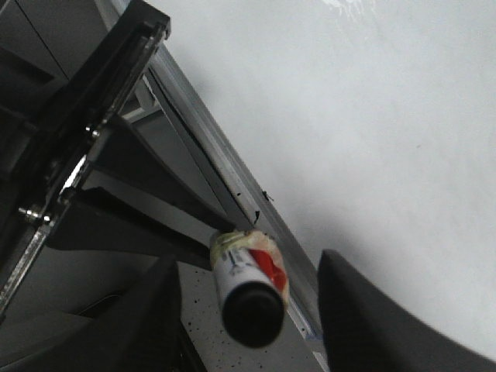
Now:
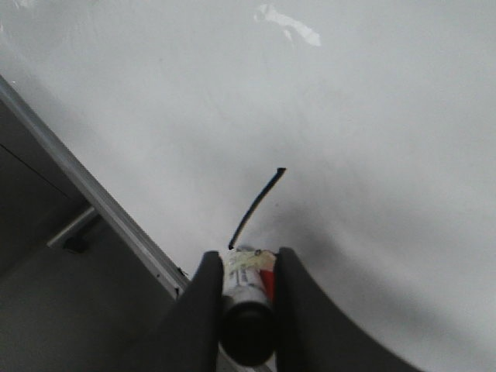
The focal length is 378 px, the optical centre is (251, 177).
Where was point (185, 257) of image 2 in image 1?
[276, 182]
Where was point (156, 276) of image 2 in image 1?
[237, 194]
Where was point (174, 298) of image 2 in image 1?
[252, 220]
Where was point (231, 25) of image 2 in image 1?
out of view
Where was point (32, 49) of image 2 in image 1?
out of view
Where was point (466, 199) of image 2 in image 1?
out of view
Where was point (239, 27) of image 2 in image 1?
out of view
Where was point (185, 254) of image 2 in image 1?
[277, 179]
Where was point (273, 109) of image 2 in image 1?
[455, 43]
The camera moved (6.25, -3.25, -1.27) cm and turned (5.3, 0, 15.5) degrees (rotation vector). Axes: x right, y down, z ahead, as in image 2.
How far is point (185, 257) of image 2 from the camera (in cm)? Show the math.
In image 1: (276, 182)
Lens distortion: small
Corrected for the turn = (276, 182) rotated by (-5.3, 0, -15.5) degrees = (281, 210)
Disparity in x = 281 − 185 = 96 px
Pixels from centre = 281 − 251 = 30 px
Depth = (focal length × move right − pixels from centre × move ahead) ÷ disparity = (378 × 6.25 − 30 × (-1.27)) ÷ 96 = (2362.5 − (-38.1)) ÷ 96 = 2400.6 ÷ 96 = 25.0 cm
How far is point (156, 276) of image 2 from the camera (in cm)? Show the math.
In image 1: (237, 194)
Lens distortion: small
Corrected for the turn = (237, 194) rotated by (-5.3, 0, -15.5) degrees = (247, 232)
Disparity in x = 247 − 156 = 91 px
Pixels from centre = 247 − 251 = -4 px
Depth = (focal length × move right − pixels from centre × move ahead) ÷ disparity = (378 × 6.25 − (-4) × (-1.27)) ÷ 91 = (2362.5 − 5.08) ÷ 91 = 2357.42 ÷ 91 = 25.9 cm
